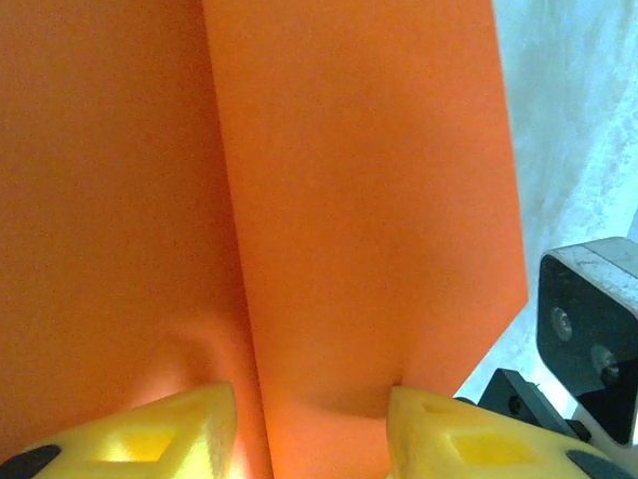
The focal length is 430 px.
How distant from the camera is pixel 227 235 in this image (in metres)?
0.089

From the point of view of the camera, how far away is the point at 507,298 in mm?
97

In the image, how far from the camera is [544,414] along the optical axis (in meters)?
0.144

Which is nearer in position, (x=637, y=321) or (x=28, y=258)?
(x=28, y=258)

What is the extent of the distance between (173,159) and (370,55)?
0.039 meters

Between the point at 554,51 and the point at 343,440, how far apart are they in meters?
0.188

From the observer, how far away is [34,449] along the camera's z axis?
6.1cm

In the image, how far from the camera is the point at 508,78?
0.543ft

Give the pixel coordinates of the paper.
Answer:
(348,203)

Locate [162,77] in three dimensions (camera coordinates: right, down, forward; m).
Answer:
(-0.026, -0.027, 0.070)

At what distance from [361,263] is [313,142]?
2.5 cm

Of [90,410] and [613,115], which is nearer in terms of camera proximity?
[90,410]

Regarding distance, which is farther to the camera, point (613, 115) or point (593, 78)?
point (613, 115)

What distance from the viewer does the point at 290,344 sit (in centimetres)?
8.5

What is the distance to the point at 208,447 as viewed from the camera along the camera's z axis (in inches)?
2.76

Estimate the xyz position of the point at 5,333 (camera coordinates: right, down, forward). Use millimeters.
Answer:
(-48, 14, 63)

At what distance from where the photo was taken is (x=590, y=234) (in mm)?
361

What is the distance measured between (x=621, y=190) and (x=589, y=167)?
150mm
